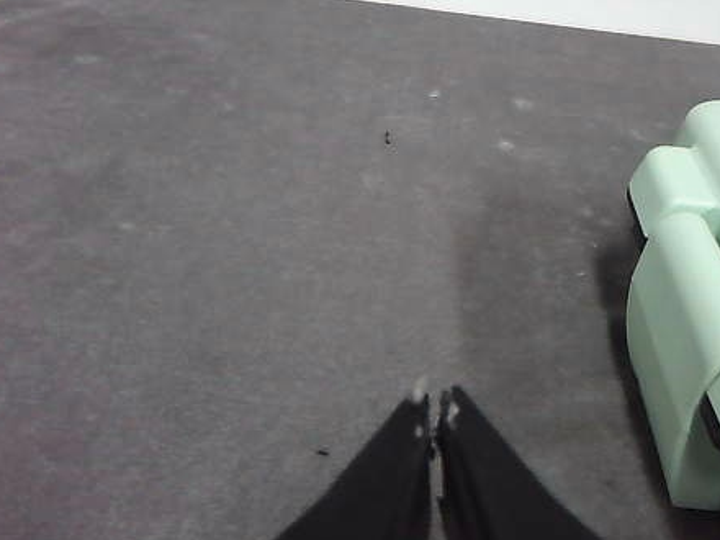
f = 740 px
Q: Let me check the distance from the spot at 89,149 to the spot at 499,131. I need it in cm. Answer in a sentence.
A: Going straight from the spot at 89,149 to the spot at 499,131 covers 24.4cm.
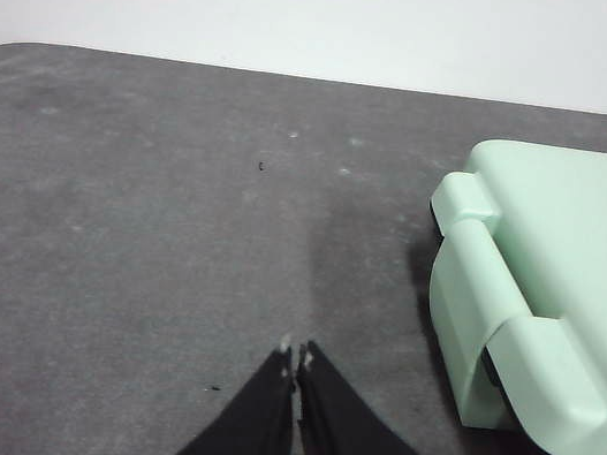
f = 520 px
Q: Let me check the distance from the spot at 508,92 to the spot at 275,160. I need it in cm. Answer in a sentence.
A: Going straight from the spot at 508,92 to the spot at 275,160 covers 39.8cm.
